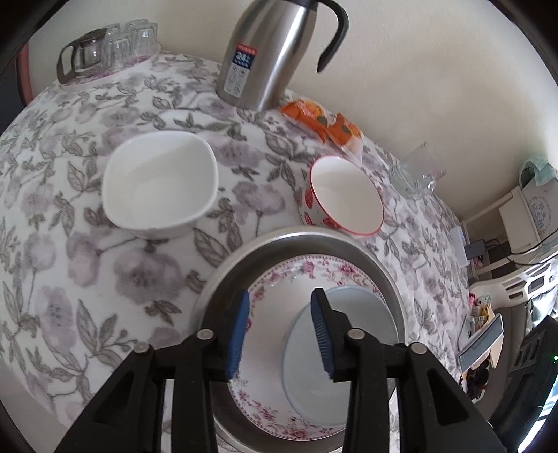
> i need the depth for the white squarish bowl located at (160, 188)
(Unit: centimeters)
22.0 cm.
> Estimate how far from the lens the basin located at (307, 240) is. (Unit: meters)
0.201 m.
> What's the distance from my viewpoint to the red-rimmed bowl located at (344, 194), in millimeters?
306 mm.
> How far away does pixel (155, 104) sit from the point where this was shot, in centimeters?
26.0 cm.
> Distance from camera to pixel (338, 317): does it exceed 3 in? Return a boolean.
True
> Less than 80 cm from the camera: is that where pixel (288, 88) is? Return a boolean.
True
